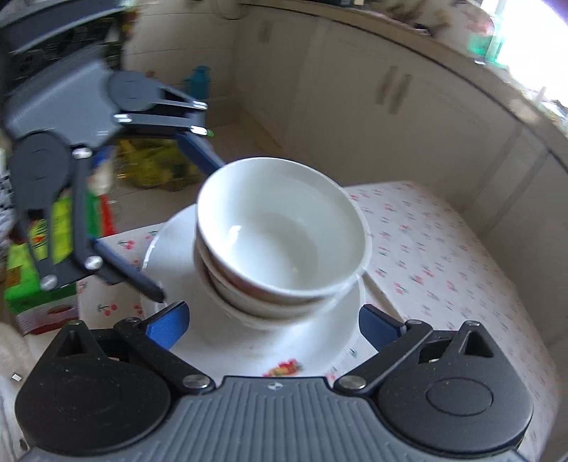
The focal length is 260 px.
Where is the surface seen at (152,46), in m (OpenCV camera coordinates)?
(-0.721, -1.149, 1.088)

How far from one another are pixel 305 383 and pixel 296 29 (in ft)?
3.886

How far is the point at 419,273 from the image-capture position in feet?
0.970

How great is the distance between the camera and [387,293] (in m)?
0.268

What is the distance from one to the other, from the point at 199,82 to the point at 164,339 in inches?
62.69

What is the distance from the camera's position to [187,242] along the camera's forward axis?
227 millimetres

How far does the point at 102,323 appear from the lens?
18.4cm

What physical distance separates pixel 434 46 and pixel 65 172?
730 millimetres

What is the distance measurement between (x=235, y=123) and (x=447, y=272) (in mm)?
1548

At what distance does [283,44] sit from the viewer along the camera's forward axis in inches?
35.94

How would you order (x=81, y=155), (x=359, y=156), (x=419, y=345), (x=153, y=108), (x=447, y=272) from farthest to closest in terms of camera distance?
(x=359, y=156) > (x=447, y=272) > (x=153, y=108) > (x=81, y=155) > (x=419, y=345)

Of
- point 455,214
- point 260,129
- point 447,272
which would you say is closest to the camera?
point 447,272

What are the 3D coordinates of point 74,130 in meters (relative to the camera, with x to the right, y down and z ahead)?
(-0.114, -0.064, 0.106)

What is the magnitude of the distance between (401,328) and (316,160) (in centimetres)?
99.8

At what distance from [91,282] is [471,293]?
0.460 meters

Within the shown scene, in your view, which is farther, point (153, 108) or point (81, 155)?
point (153, 108)

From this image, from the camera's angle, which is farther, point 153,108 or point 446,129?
point 446,129

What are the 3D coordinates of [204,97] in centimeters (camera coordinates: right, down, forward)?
(-43.9, -88.9, 138.3)

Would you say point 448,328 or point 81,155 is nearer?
point 81,155

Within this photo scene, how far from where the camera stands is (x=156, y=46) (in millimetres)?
1098

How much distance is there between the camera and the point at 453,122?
1.635 feet

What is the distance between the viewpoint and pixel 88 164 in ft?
0.393

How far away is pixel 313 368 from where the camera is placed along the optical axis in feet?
0.656
